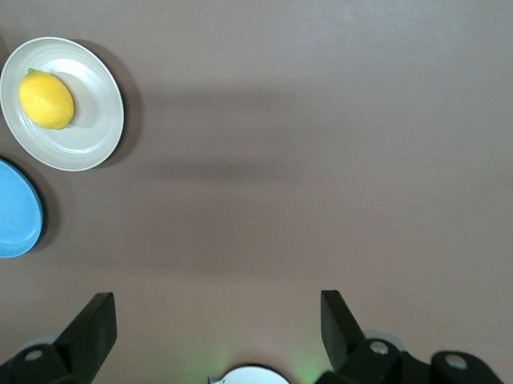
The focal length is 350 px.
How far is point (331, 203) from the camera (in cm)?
51.8
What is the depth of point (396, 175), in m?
0.489
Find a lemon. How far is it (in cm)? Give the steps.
Location: (47, 100)
Edge pixels: (30, 120), (60, 81)
Span in the image = √((60 - 30)² + (120 - 81)²) = 49 px
Real span ≈ 7.0 cm
Depth = focal length × real span / span in the image = 350 × 7.0 / 49 = 50.0 cm
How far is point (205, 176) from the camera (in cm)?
53.9
